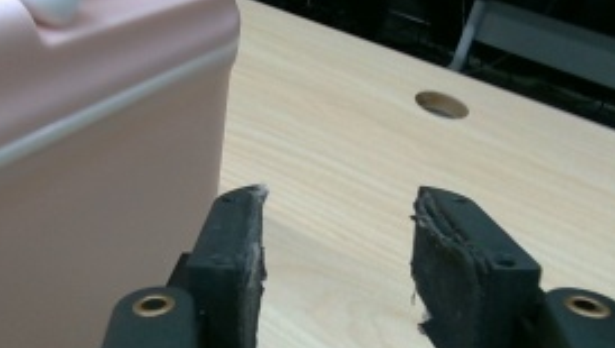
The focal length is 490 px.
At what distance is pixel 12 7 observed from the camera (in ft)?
0.314

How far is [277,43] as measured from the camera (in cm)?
49.5

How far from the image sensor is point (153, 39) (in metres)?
0.129

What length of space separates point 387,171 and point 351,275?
107 millimetres

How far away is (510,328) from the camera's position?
74 mm

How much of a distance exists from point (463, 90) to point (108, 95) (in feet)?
1.371

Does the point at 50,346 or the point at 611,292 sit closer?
the point at 50,346

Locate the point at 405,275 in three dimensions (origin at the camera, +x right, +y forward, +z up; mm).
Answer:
(54, 269, -56)

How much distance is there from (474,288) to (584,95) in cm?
222.2

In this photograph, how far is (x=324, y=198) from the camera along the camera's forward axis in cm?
31.0

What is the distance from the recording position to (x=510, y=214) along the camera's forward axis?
334 millimetres

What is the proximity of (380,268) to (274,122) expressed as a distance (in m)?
0.152

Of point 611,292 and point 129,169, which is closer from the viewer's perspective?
point 129,169

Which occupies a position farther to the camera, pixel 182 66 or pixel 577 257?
pixel 577 257

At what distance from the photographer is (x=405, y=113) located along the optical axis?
0.423 m

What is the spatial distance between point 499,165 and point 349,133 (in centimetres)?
12.0

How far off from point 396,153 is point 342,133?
1.72 inches

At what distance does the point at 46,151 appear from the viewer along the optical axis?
109 mm

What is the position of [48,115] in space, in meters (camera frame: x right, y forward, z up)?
(-0.057, 0.107, 0.013)

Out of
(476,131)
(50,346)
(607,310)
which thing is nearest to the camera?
(607,310)

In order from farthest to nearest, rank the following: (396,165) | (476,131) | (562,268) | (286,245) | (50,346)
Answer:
(476,131)
(396,165)
(562,268)
(286,245)
(50,346)

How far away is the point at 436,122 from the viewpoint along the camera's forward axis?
0.421 metres

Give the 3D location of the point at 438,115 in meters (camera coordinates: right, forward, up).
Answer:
(0.119, 0.448, 0.053)
